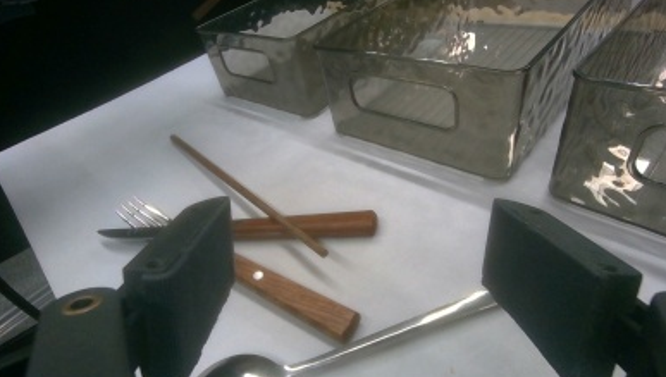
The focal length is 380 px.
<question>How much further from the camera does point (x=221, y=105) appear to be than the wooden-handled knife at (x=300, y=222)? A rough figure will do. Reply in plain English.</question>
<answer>Seen from the camera, point (x=221, y=105) lies further off than the wooden-handled knife at (x=300, y=222) by about 7 in.</answer>
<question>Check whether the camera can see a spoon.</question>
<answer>yes</answer>
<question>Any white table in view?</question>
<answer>yes</answer>
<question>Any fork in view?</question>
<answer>yes</answer>
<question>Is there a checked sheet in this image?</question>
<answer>no</answer>
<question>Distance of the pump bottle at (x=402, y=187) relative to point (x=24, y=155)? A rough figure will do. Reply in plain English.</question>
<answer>No pump bottle in view, so I can't say.</answer>
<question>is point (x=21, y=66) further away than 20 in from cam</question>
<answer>yes</answer>
